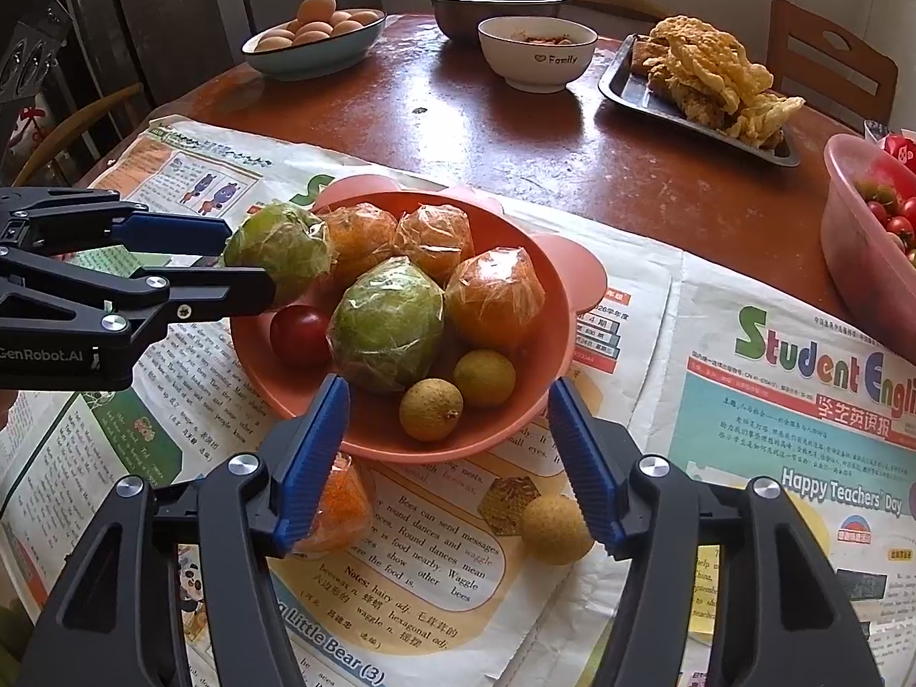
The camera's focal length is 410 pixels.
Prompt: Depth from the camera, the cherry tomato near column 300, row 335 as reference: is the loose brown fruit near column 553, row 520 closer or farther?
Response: closer

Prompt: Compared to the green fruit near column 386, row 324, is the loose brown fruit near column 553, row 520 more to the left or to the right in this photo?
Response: right

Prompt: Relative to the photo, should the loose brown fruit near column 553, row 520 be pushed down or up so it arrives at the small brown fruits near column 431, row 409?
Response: up

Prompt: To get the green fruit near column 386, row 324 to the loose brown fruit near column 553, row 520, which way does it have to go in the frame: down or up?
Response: down

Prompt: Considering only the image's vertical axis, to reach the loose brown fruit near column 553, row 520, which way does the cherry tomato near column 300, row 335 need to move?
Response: down

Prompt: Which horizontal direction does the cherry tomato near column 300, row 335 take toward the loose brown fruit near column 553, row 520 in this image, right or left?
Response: right

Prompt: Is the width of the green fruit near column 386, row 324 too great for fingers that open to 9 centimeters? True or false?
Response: false

